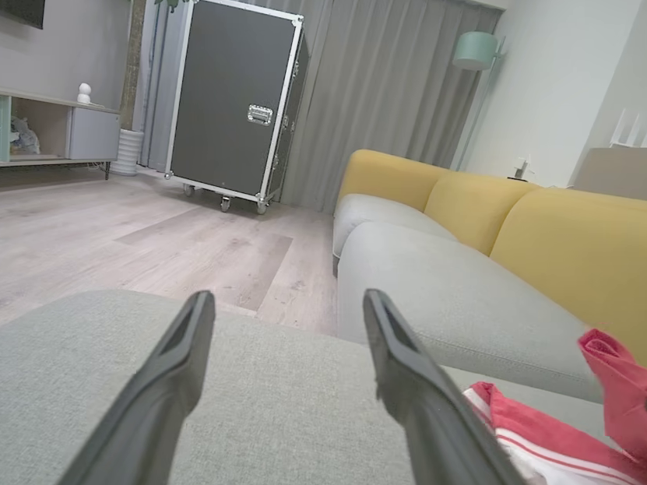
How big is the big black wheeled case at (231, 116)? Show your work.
Real size ~ 118.1 cm
Edge pixels: (215, 193), (254, 6)
Size in the image = sqrt((254 - 215)**2 + (193 - 6)**2) = 191 px
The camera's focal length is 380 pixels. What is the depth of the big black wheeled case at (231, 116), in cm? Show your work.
Depth = focal length * real size / size in the image = 380 * 118.1 / 191 = 235.0 cm
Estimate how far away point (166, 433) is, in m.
0.069
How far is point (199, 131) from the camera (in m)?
2.549
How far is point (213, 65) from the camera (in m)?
2.414
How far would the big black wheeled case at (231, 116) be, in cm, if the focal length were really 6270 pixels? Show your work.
Depth = focal length * real size / size in the image = 6270 * 118.1 / 191 = 3876.9 cm
